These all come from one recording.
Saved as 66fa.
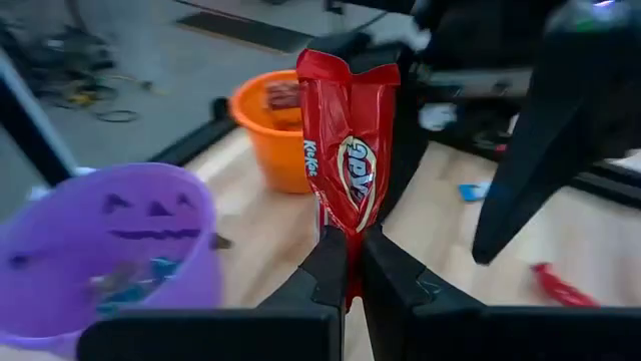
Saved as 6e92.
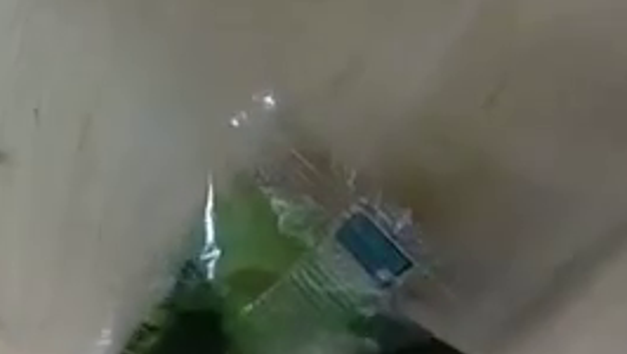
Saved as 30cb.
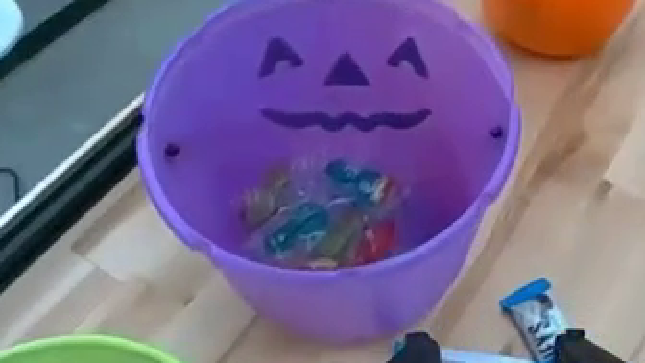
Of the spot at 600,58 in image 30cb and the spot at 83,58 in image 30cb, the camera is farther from the spot at 83,58 in image 30cb.
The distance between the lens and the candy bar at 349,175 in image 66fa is 4.2 inches.
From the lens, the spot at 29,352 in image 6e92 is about 4.9 inches away.
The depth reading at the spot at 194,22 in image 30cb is 69.6 inches.
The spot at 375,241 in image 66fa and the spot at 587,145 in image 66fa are 3.7 inches apart.
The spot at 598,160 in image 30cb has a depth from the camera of 16.9 inches.
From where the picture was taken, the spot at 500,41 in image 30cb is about 19.6 inches away.
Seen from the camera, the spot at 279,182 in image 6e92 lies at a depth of 3.9 inches.
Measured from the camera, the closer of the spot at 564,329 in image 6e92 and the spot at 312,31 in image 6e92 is the spot at 312,31 in image 6e92.
